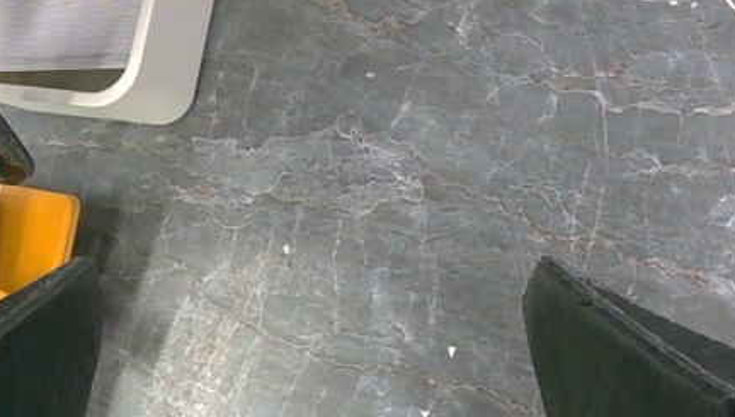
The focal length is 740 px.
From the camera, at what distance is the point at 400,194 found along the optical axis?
0.917ft

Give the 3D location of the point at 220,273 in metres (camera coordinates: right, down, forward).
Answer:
(-0.058, 0.025, 0.286)

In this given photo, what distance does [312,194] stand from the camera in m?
0.28

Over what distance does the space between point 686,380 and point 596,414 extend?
29 millimetres

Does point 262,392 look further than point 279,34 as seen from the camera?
No

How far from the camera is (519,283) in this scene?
0.27 meters

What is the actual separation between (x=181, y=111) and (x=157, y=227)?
0.05m

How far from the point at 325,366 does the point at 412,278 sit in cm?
4.6

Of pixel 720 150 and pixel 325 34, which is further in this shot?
pixel 325 34

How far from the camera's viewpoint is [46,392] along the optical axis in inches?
4.52

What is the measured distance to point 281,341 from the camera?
277 millimetres

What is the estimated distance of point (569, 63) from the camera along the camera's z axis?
0.912 feet

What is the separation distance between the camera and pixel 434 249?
0.27m

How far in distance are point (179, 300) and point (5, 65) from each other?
10.9 cm

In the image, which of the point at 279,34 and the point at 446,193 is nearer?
the point at 446,193

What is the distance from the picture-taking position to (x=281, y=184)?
0.945 ft

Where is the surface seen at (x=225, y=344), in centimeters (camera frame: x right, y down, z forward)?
(-5.5, 5.2, 28.0)

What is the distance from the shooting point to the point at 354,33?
11.59 inches

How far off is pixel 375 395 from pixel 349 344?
0.02 meters

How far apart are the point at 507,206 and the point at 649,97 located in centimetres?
6.4

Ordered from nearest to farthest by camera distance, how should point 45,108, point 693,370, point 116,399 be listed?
point 693,370 → point 45,108 → point 116,399

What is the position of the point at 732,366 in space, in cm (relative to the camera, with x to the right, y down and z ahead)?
(4.4, 1.9, 9.3)

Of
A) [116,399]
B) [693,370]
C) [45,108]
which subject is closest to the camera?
[693,370]
